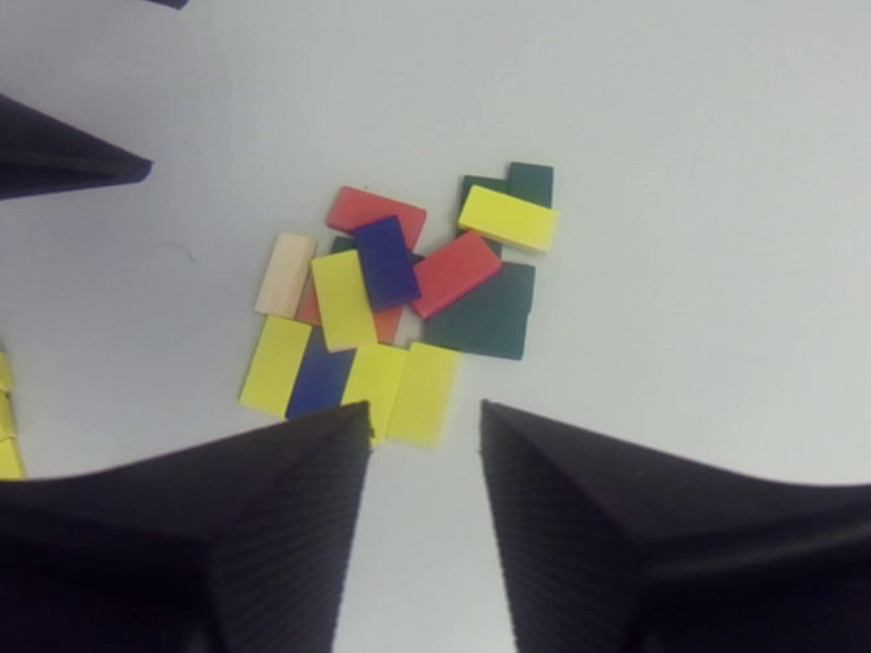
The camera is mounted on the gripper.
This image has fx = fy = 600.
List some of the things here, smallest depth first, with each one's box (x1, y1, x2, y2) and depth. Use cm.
1. yellow block: [239, 316, 312, 418], 24.1 cm
2. yellow block: [388, 342, 460, 447], 24.1 cm
3. yellow block: [342, 343, 407, 445], 24.3 cm
4. blue block: [285, 328, 355, 419], 24.3 cm
5. yellow block: [311, 249, 377, 353], 24.7 cm
6. blue block: [353, 217, 420, 311], 25.3 cm
7. red block: [411, 231, 501, 319], 25.6 cm
8. yellow block: [253, 232, 316, 317], 26.2 cm
9. yellow block: [458, 187, 558, 252], 26.6 cm
10. red block: [326, 187, 427, 249], 27.6 cm
11. dark green block: [507, 162, 554, 208], 28.0 cm

